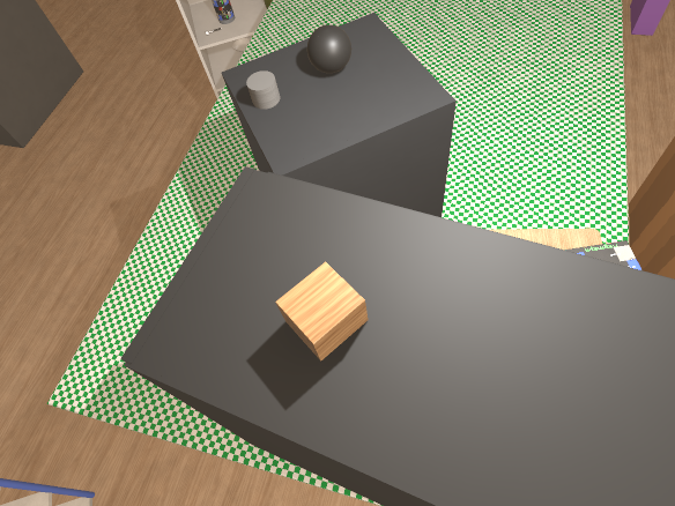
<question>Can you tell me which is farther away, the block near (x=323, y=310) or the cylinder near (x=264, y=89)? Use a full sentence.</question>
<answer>Of the block near (x=323, y=310) and the cylinder near (x=264, y=89), the one with the larger depth is the cylinder.</answer>
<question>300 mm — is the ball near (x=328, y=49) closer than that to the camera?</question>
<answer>No.</answer>
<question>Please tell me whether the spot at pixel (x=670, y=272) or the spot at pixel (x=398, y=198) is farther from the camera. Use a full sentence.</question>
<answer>As for the spot at pixel (x=670, y=272) and the spot at pixel (x=398, y=198), the farther away is the spot at pixel (x=670, y=272).</answer>
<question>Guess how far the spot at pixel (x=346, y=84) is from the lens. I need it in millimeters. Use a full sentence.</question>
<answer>From the lens, the spot at pixel (x=346, y=84) is about 711 mm away.</answer>
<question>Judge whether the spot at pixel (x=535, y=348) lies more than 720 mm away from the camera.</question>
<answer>No.</answer>
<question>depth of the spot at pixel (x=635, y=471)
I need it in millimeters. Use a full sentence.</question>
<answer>The scene depth at the spot at pixel (x=635, y=471) is 314 mm.</answer>
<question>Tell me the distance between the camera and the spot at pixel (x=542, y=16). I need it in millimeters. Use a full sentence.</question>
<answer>Relative to the camera, the spot at pixel (x=542, y=16) sits at a depth of 1185 mm.</answer>
